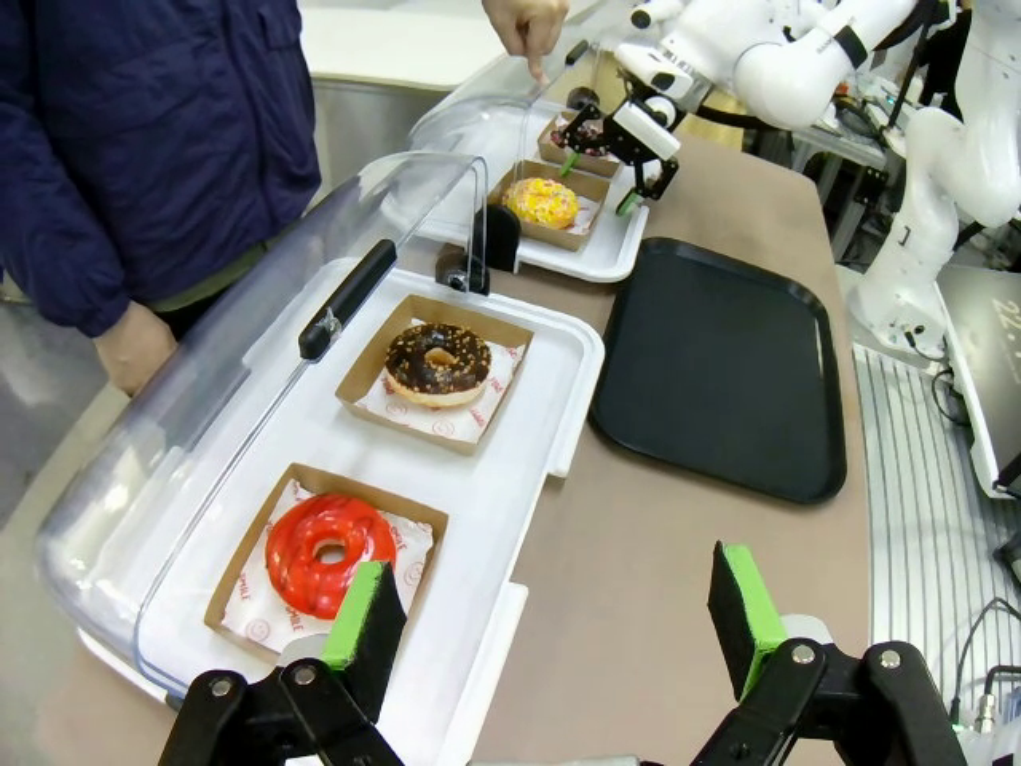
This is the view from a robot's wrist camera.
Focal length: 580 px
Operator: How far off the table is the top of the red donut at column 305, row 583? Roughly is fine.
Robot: 4 centimetres
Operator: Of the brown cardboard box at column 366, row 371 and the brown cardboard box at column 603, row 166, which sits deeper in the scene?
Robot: The brown cardboard box at column 603, row 166
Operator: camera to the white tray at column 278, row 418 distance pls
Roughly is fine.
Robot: 47 centimetres
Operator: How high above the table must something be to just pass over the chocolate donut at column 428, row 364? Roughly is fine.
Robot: 3 centimetres
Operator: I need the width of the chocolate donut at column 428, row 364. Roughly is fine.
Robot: 9 centimetres
